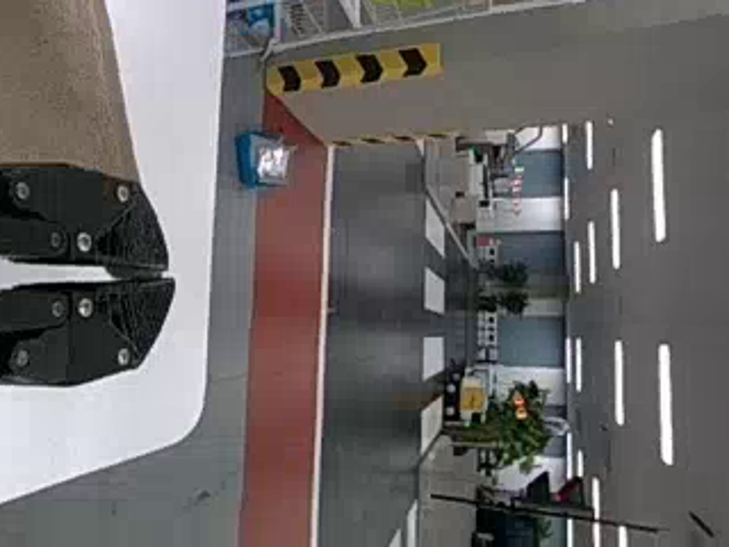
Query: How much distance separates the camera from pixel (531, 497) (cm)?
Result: about 600.6 cm
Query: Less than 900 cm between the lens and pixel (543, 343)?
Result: no
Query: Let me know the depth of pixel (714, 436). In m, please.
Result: about 4.310 m
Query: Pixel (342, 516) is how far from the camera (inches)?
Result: about 132.8 in
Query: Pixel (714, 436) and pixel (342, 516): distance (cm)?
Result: about 324.6 cm
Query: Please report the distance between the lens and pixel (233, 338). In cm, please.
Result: about 200.1 cm
